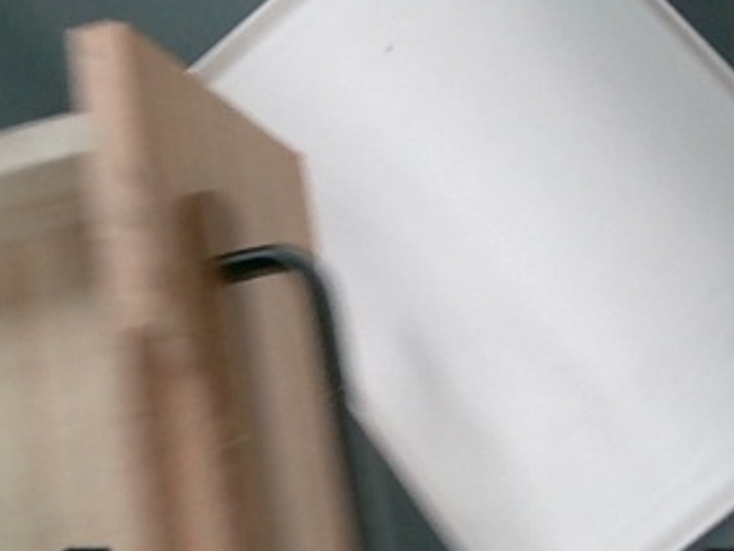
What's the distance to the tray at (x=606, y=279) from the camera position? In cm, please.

52.4

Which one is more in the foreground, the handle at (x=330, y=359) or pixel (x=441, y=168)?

handle at (x=330, y=359)

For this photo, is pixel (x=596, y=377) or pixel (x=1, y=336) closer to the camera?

pixel (x=1, y=336)

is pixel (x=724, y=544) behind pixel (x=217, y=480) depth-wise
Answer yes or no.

Yes.

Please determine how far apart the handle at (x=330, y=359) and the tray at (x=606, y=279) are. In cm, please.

27.1

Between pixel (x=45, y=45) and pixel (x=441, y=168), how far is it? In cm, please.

28.0

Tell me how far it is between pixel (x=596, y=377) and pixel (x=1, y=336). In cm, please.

29.9

